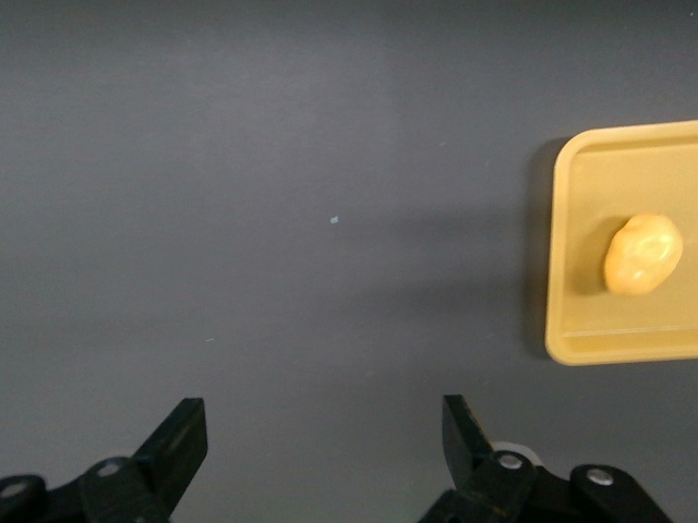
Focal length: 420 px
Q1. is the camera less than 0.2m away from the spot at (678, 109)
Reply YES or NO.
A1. NO

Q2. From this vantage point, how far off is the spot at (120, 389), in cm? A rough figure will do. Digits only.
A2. 55

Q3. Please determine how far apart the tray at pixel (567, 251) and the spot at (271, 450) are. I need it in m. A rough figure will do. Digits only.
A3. 0.45

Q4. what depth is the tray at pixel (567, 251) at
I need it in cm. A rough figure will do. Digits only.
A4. 48

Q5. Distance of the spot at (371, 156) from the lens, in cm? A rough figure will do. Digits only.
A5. 46

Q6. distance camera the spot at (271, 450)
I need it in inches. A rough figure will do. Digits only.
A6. 22

